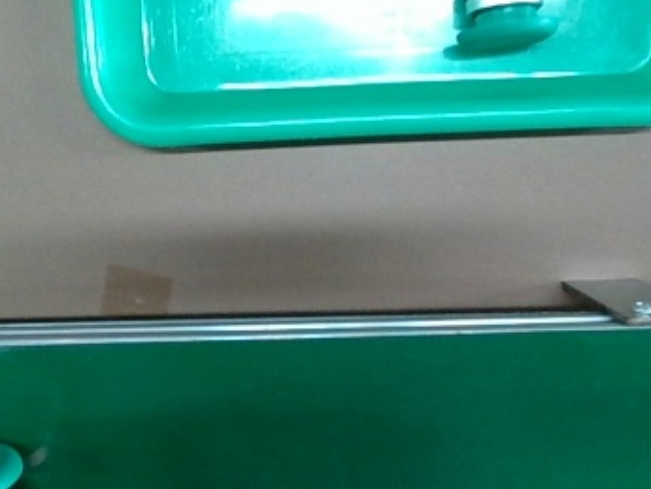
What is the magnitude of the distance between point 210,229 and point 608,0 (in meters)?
0.19

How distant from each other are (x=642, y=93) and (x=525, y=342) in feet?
0.38

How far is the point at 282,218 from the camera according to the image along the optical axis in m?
0.32

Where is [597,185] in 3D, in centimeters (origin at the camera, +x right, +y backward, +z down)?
(11.7, -31.2, -2.5)

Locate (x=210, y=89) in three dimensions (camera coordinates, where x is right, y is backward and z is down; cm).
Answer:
(-4.8, -30.9, -6.5)

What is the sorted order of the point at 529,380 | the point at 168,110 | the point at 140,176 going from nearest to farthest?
1. the point at 529,380
2. the point at 168,110
3. the point at 140,176

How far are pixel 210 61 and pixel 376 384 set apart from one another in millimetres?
152

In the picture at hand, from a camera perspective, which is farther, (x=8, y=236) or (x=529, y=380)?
(x=8, y=236)

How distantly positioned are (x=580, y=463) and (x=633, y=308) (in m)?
0.06

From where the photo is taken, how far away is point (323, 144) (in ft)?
1.03

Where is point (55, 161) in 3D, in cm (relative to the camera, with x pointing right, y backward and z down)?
(-11.7, -31.7, -3.6)

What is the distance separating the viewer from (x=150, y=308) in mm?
326

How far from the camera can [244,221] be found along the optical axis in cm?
31.9

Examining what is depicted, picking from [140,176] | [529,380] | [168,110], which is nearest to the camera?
[529,380]

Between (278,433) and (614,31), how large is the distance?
21.1 cm

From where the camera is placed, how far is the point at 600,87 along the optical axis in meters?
0.29

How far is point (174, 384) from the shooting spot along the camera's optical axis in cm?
25.6

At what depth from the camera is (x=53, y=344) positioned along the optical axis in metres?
0.26

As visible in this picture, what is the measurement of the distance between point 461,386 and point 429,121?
0.10 metres

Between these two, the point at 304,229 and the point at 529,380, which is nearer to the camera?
the point at 529,380

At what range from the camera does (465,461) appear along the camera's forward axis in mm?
258

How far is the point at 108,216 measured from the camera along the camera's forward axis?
320 millimetres

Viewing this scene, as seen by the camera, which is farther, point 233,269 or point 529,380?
point 233,269
